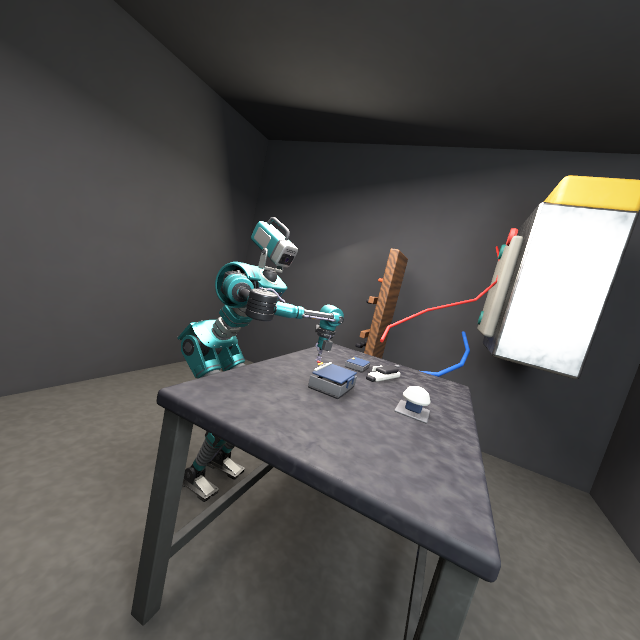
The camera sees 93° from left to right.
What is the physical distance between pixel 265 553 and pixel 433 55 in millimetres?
2592

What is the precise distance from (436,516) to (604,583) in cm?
172.6

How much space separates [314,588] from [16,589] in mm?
946

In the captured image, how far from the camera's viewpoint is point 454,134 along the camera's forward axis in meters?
2.401

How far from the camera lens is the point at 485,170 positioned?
2.502 m

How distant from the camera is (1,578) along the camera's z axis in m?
0.947

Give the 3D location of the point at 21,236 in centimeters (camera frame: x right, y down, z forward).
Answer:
(-169.6, -47.4, 172.7)

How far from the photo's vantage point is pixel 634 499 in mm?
1840

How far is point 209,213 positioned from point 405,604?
302.9 centimetres

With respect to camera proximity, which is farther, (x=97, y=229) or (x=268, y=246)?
(x=97, y=229)

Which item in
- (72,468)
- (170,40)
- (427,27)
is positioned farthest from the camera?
(170,40)

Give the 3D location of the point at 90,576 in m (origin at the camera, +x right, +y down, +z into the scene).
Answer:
(-0.760, 0.850, 1.007)

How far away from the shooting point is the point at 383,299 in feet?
7.483

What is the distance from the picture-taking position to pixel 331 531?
1410 mm

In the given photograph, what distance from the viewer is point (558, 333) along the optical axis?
1651 millimetres

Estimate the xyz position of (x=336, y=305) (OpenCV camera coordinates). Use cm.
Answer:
(16.7, -14.7, 307.6)

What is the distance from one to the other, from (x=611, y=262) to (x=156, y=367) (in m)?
3.296

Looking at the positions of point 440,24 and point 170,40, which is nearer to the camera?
point 440,24

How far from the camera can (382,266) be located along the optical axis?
2873mm

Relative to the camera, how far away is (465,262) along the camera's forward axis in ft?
8.485

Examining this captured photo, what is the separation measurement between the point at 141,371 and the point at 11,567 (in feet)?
5.768

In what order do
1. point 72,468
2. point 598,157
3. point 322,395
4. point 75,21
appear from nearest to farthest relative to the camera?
point 322,395 < point 72,468 < point 75,21 < point 598,157

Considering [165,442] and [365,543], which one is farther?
[365,543]
